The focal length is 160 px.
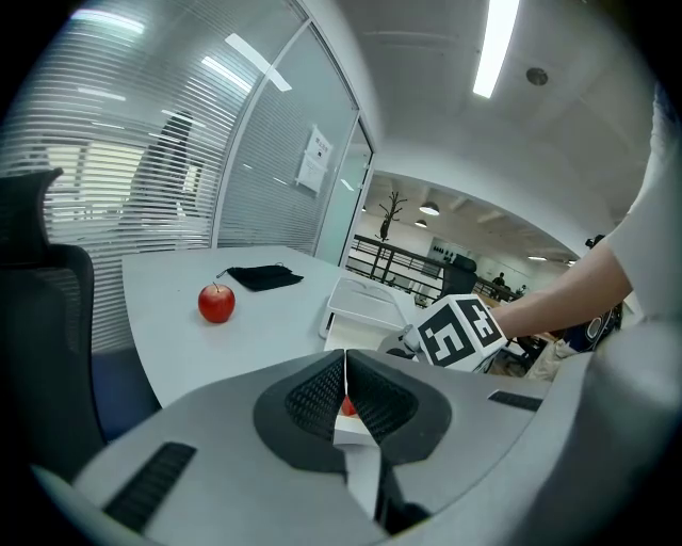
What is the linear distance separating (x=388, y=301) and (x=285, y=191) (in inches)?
39.00

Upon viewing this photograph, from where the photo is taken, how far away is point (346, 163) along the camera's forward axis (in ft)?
5.505

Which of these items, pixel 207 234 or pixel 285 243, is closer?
pixel 207 234

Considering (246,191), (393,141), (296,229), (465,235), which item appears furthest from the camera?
(465,235)

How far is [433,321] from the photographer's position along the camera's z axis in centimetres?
15.0

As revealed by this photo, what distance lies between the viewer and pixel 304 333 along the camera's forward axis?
0.352 metres

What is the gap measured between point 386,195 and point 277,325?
168.14 inches

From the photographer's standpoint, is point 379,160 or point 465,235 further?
point 465,235

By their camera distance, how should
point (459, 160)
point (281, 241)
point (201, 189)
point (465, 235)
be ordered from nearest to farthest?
point (201, 189) < point (281, 241) < point (459, 160) < point (465, 235)

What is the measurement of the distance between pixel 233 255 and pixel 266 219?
38.9 cm

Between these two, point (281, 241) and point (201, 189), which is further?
point (281, 241)

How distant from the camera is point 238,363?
22.0 cm

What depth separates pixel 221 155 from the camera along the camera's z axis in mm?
541

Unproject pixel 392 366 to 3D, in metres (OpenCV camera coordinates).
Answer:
(0.025, 0.046, 0.070)

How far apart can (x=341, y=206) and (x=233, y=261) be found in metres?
1.640

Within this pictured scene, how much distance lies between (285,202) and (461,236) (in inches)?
163.94

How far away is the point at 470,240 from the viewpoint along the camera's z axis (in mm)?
3347

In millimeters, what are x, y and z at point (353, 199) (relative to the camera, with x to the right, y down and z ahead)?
(175, -1060, 2248)

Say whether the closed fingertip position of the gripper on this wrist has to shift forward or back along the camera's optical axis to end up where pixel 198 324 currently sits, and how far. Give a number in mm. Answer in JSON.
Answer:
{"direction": "forward", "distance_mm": 145}

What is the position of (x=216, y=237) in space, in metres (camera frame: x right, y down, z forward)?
(-0.629, -0.175, 0.685)

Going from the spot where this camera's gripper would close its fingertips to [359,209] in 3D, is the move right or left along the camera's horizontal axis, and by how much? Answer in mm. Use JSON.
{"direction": "right", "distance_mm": 283}

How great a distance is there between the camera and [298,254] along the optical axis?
1.075m

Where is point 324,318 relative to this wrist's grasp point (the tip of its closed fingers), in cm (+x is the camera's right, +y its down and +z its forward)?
(-4.6, 5.1, 23.9)

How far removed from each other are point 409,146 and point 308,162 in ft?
6.937

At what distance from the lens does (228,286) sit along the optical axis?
1.408ft

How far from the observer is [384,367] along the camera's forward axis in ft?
0.233

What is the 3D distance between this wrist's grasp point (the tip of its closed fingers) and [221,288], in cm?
31.6
